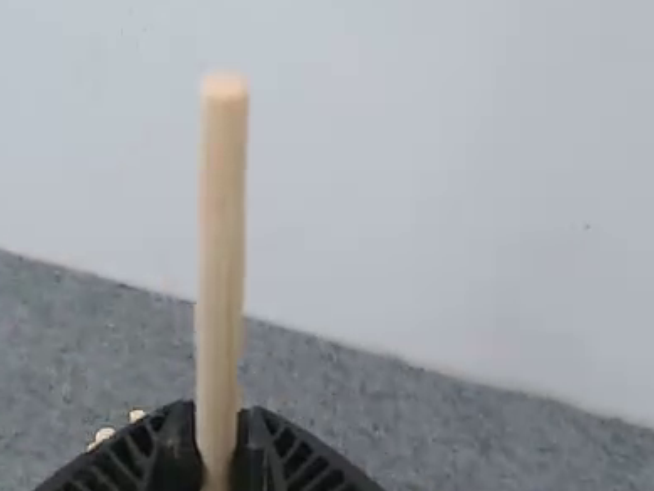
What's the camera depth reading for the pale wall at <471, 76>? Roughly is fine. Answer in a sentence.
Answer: It's 390 mm away.
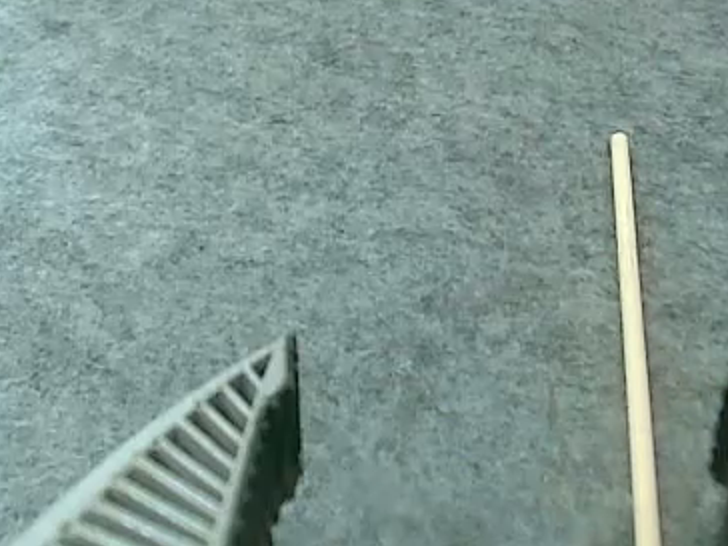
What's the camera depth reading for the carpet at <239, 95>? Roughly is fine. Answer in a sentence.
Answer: It's 296 mm away.
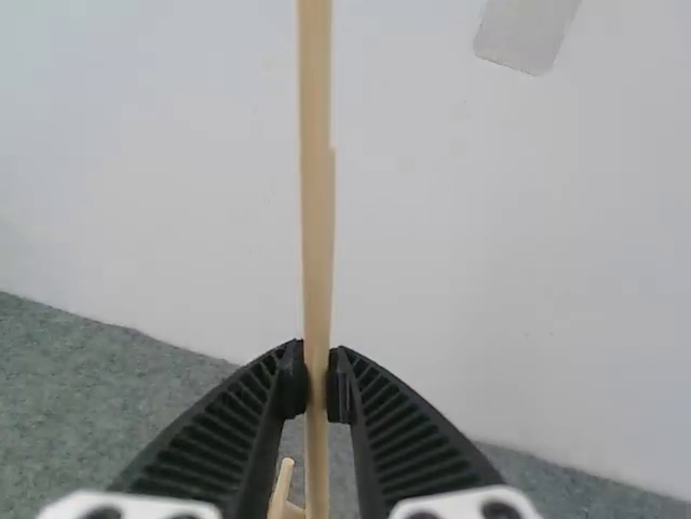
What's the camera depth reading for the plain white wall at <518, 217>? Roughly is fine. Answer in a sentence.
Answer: It's 385 mm away.
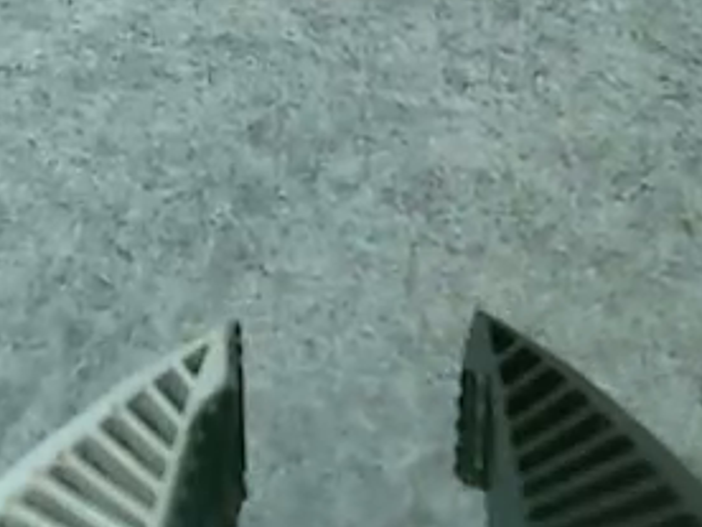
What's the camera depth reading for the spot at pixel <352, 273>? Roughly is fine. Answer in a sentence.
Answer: It's 225 mm away.
